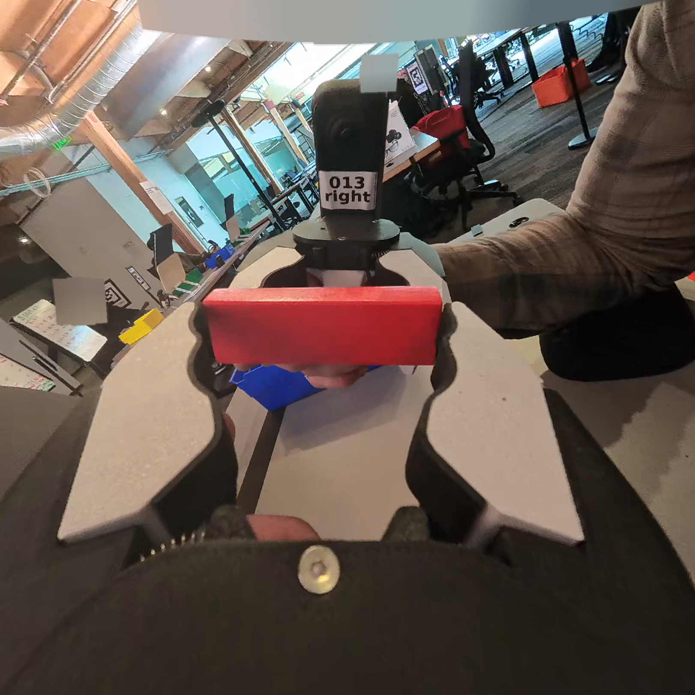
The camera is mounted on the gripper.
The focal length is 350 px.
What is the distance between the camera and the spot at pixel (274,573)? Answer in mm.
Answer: 50 millimeters
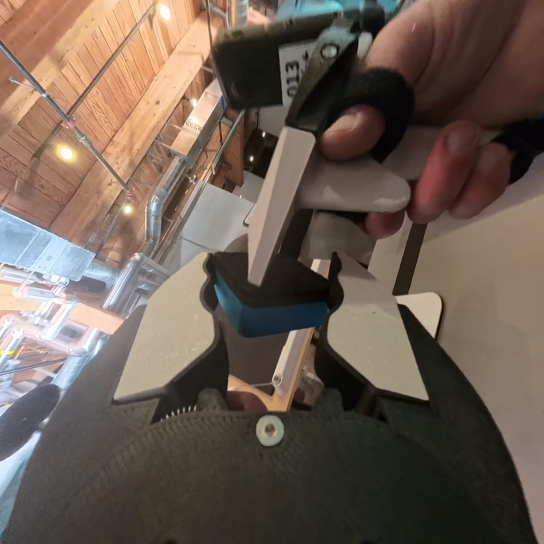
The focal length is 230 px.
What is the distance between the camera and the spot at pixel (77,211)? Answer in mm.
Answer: 2697 millimeters
